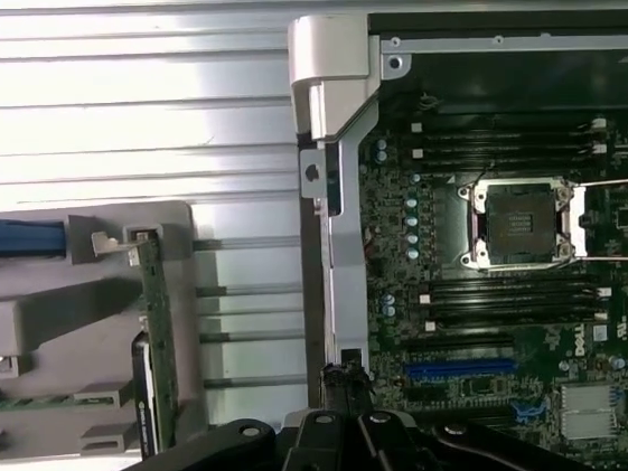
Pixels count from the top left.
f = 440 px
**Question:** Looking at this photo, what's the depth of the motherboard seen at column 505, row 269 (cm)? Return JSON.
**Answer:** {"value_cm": 35.7}

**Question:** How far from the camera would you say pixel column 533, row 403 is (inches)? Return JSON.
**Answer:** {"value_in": 14.2}

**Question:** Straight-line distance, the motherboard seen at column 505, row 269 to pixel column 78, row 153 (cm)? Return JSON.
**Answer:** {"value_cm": 37.0}

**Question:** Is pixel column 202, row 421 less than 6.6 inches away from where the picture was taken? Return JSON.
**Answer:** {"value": false}

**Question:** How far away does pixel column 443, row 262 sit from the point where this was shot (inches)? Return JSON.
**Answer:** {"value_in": 14.0}

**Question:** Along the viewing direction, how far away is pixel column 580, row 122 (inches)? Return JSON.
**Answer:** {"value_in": 13.9}

